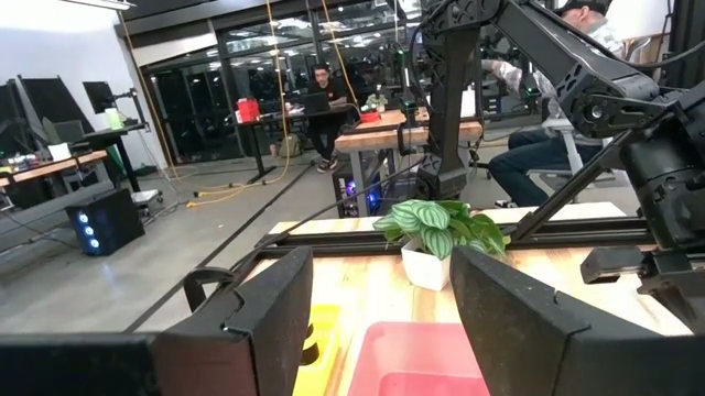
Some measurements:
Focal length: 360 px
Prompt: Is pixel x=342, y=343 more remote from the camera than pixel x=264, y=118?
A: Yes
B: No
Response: B

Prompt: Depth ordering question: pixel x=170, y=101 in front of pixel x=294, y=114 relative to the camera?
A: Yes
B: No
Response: B

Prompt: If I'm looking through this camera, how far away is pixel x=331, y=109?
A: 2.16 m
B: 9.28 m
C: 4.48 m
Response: C

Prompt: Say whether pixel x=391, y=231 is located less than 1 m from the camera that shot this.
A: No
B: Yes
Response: B

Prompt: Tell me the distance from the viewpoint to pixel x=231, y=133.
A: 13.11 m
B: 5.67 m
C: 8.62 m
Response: B

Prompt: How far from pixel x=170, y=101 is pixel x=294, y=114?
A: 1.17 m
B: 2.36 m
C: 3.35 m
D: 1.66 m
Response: B

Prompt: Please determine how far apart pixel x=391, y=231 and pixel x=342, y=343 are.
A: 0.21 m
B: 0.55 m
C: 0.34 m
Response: A

